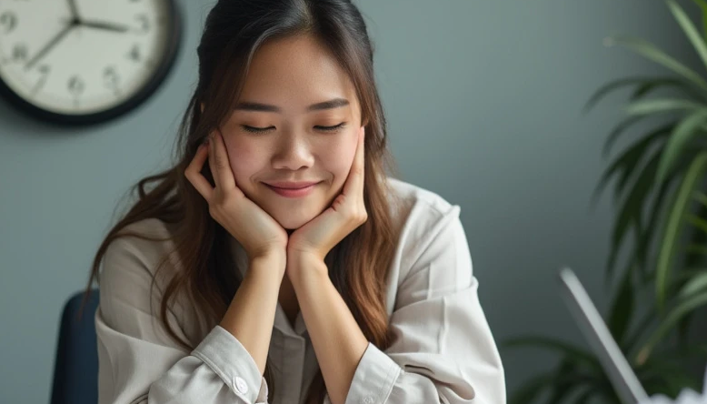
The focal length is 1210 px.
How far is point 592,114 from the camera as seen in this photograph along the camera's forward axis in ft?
10.1

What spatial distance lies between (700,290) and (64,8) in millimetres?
1648

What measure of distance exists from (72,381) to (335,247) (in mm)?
469

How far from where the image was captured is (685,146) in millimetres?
2691

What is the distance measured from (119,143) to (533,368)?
118 centimetres

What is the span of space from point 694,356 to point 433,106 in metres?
0.90

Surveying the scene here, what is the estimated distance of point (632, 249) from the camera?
3.08m

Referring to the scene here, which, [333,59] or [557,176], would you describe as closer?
[333,59]

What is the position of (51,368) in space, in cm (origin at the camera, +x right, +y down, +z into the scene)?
(-74, 41, 291)

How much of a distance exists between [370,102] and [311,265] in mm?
242

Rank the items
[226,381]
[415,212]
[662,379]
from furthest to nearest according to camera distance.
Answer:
[662,379], [415,212], [226,381]

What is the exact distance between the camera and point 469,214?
3.04 meters

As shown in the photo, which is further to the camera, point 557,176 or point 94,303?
point 557,176

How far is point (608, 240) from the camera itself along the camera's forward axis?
309 cm

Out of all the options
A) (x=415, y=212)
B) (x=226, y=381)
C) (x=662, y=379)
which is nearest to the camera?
(x=226, y=381)

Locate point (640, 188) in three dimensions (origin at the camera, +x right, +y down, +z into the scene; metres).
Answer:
(0.61, -0.03, 2.59)

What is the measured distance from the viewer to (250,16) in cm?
159

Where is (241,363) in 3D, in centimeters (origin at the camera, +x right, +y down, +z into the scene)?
(-14, 20, 146)

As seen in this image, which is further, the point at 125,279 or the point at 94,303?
the point at 94,303

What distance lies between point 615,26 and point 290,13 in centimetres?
170

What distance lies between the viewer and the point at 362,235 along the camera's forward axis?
171 centimetres

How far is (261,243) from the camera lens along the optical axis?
161 cm

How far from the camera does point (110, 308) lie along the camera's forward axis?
1.58 m
